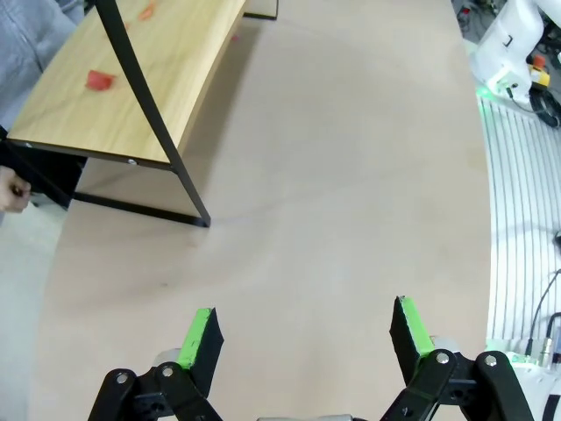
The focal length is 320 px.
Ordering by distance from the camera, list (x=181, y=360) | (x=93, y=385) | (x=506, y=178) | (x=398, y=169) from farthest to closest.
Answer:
1. (x=506, y=178)
2. (x=398, y=169)
3. (x=93, y=385)
4. (x=181, y=360)

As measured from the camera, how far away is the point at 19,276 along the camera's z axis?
42.72 inches

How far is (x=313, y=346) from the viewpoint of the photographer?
33.8 centimetres

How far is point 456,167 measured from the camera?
429 millimetres

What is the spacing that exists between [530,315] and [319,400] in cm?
52.0

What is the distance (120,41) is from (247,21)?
471mm

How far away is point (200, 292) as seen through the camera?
0.349 m

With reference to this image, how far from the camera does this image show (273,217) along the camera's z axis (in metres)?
0.384

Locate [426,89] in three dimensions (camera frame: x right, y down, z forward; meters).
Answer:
(0.248, -0.216, 0.475)

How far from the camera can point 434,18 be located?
55.5cm

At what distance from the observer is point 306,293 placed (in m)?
0.358

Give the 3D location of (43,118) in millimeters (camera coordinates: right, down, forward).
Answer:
(-223, -91, 229)

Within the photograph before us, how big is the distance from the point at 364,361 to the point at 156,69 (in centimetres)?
37.6

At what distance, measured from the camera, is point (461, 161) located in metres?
0.434

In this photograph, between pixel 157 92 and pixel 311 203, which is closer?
pixel 157 92

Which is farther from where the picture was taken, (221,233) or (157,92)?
(221,233)

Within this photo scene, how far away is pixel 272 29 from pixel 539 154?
738mm

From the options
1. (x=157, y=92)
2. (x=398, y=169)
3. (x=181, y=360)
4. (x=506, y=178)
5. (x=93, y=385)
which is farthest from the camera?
(x=506, y=178)

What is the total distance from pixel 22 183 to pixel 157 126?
1.633 feet

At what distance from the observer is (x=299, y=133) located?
0.424 m

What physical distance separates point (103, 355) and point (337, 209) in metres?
0.342

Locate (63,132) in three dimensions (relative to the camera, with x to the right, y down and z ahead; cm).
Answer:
(-19.0, -7.2, 22.6)

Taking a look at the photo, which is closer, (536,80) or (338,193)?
(338,193)
